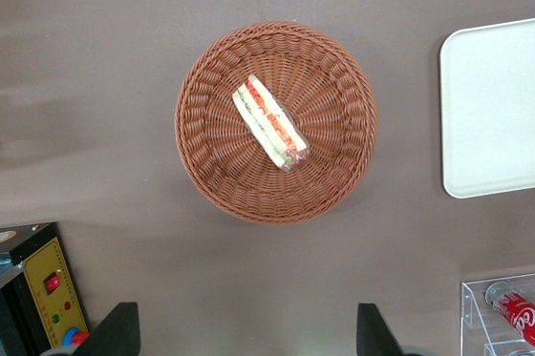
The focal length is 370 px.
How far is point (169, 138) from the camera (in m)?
0.593
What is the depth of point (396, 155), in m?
0.607
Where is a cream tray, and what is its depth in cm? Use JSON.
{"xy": [515, 99], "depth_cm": 58.0}
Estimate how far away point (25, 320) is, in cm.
54.2
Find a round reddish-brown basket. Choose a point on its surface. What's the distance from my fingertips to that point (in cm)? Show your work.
Where the fingertips would meet: pixel (251, 308), depth: about 16.3 cm
Round reddish-brown basket: pixel (201, 147), depth: about 57.0 cm
Ahead = object depth - fingertip depth = 57.0 - 16.3 = 40.7 cm
Right of the fingertips: about -10.7 cm
Down from the fingertips: about -11.8 cm
Straight-line distance = sqrt(ahead^2 + right^2 + down^2) = sqrt(40.7^2 + (-10.7)^2 + (-11.8)^2) = 43.7 cm
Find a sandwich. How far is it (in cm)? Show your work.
Position in the image: (268, 123)
Edges: (252, 134), (285, 112)
Size in the image = sqrt((285 - 252)^2 + (134 - 112)^2) = 40 px
True size: about 5.3 cm
Distance from the camera = focal length * true size / size in the image = 370 * 5.3 / 40 = 49.0 cm
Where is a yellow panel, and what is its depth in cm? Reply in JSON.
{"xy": [52, 290], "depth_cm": 60.0}
